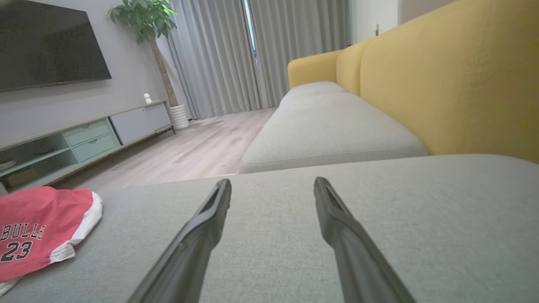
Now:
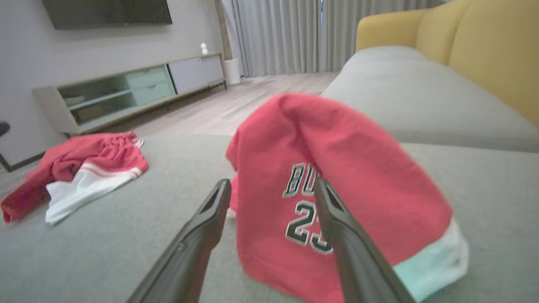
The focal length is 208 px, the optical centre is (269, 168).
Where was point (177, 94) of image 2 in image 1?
[122, 145]
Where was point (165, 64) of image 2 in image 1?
[106, 117]
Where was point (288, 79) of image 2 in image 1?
[235, 118]
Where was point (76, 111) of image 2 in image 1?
[5, 177]
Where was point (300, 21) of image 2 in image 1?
[238, 67]
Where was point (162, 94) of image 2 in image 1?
[106, 147]
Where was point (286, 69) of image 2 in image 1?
[233, 109]
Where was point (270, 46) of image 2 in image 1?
[214, 90]
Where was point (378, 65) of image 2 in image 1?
[305, 100]
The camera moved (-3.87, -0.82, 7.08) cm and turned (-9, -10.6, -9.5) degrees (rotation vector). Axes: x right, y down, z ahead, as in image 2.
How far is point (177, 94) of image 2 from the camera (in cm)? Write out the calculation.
Same point in image 1: (122, 145)
Lens distortion: small
Without the rotation = (122, 145) rotated by (9, 10.6, 9.5) degrees = (177, 96)
Parallax in y = 96 - 94 = 2 px, too small to triangulate
Depth by eye ≈ 224.7 cm
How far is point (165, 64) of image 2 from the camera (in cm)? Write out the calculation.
Same point in image 1: (106, 117)
Lens distortion: small
Without the rotation = (106, 117) rotated by (9, 10.6, 9.5) degrees = (166, 67)
Parallax in y = 67 - 64 = 3 px, too small to triangulate
Depth by eye ≈ 207.1 cm
